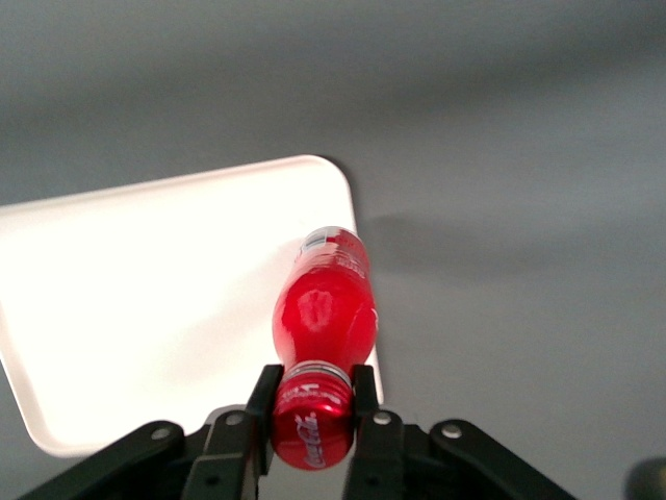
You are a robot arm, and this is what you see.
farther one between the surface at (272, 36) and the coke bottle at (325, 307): The surface at (272, 36)
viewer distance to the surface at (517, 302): 37.2 cm
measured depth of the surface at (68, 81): 34.7 cm
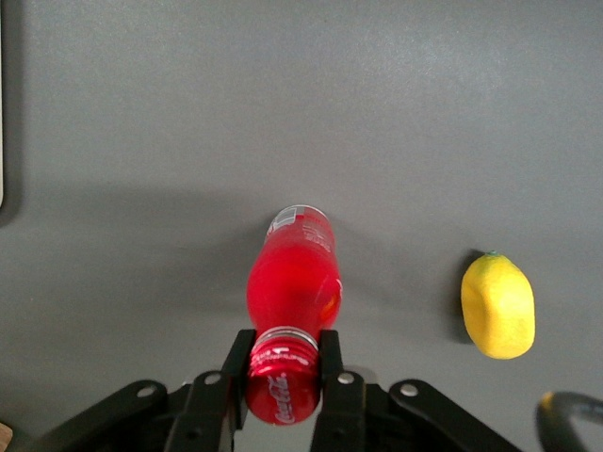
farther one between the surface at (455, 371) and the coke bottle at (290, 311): The surface at (455, 371)
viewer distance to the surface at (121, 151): 27.3 cm
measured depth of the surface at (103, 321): 30.8 cm
